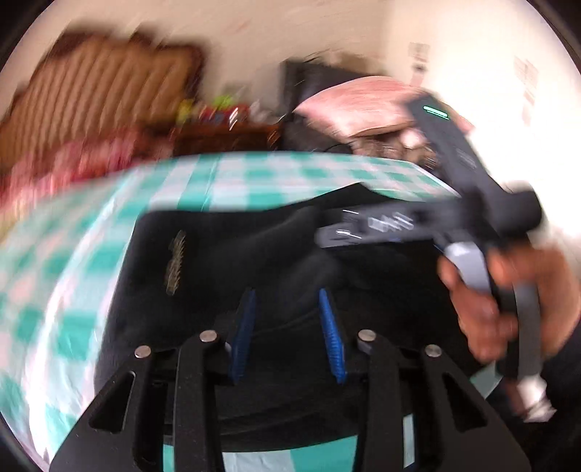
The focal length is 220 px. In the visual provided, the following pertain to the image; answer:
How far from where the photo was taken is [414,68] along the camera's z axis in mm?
1023

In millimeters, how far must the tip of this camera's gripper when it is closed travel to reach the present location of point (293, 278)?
53

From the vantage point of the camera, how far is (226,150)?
988 millimetres

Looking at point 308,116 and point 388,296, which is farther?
point 308,116

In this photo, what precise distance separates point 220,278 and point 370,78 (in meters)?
1.167

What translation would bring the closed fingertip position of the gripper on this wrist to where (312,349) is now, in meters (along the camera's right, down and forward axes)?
(0.015, 0.038, 0.005)

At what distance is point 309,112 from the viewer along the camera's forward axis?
1010mm

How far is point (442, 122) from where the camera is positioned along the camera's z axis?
11.9 centimetres

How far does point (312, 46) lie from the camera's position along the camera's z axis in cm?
109.9

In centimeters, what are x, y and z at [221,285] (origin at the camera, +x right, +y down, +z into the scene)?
(-5.5, 3.7, 17.3)

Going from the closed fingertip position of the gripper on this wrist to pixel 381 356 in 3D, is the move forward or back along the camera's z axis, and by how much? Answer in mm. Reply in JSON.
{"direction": "back", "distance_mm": 67}

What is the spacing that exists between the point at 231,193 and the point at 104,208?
25.9cm

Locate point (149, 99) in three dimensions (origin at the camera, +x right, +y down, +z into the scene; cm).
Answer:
(-82.9, -82.4, 93.9)

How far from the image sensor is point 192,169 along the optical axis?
46.1cm

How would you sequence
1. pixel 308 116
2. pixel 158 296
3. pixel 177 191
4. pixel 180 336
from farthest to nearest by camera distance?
pixel 308 116 > pixel 177 191 > pixel 158 296 > pixel 180 336

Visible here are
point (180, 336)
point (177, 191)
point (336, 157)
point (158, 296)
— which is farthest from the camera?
point (336, 157)

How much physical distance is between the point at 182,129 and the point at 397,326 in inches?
42.49

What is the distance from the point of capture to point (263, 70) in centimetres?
114.9

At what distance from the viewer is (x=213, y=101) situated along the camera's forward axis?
1.165 metres

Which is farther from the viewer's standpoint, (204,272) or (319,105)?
(319,105)

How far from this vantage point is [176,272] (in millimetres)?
174

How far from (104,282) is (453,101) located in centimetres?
160.7

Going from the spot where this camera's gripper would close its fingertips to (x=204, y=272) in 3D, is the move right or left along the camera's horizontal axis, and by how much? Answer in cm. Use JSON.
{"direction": "left", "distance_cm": 7.2}

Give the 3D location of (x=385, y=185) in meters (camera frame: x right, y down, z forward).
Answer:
(0.183, -0.103, 0.397)

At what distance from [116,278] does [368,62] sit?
5.503 feet

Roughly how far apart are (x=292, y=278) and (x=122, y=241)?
252 mm
